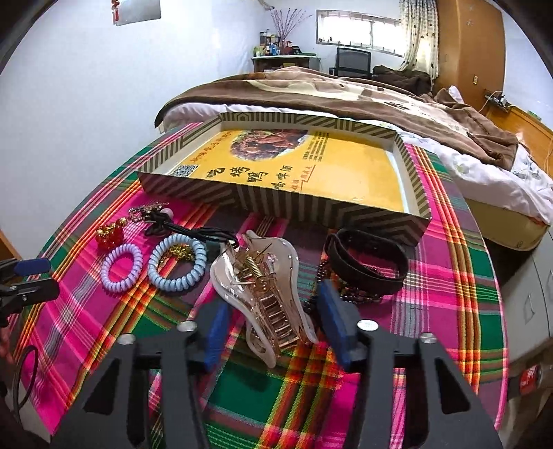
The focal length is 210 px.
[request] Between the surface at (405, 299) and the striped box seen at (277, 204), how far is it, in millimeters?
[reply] 133 millimeters
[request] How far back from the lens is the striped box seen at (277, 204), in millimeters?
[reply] Close to 184 millimeters.
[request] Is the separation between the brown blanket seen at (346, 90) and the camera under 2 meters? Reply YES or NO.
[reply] YES
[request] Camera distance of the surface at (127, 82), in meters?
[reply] 0.88 meters from the camera.
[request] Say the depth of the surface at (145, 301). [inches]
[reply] It's roughly 6 inches from the lens.
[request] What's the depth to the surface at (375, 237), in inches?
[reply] Estimated at 6 inches.
